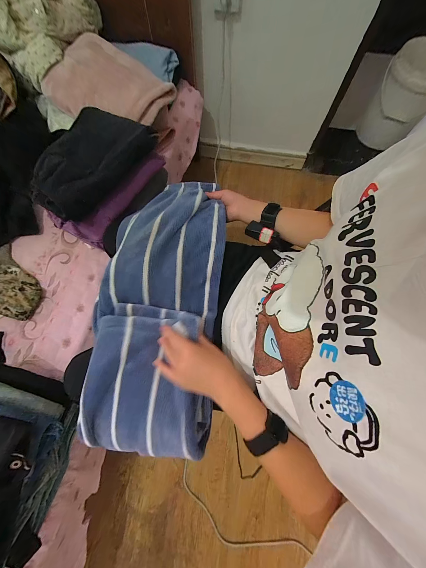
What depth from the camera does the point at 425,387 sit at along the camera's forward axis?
0.407 feet

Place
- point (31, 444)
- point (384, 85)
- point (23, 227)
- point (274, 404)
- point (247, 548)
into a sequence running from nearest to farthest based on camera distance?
1. point (274, 404)
2. point (31, 444)
3. point (23, 227)
4. point (247, 548)
5. point (384, 85)

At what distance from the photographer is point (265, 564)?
742 mm

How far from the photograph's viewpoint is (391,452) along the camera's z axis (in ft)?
0.436

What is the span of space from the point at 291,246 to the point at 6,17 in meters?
0.903

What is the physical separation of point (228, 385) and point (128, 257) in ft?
1.027

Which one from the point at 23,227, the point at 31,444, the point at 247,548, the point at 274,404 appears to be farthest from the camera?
the point at 247,548

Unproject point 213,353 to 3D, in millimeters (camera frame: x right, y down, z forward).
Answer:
(1, 114, 353)

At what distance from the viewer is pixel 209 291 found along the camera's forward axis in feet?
1.461

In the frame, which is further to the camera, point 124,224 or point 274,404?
point 124,224

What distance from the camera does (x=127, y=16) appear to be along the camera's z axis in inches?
29.40

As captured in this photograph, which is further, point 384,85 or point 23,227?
point 384,85

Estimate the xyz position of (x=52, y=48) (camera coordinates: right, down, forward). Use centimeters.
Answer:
(-43.8, -64.3, 58.7)

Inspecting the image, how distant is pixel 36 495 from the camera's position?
1.408 ft

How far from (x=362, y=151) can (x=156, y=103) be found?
49.61 inches

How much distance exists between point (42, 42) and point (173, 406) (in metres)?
0.958

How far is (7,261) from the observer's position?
623 mm

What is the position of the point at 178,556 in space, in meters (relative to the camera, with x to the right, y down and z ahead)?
(-0.119, 0.941, 0.743)

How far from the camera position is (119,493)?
0.788 m

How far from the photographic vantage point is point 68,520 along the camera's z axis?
0.556 m

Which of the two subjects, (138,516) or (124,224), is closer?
(124,224)

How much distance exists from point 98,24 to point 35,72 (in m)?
0.295

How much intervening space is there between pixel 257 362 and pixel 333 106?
1231 mm
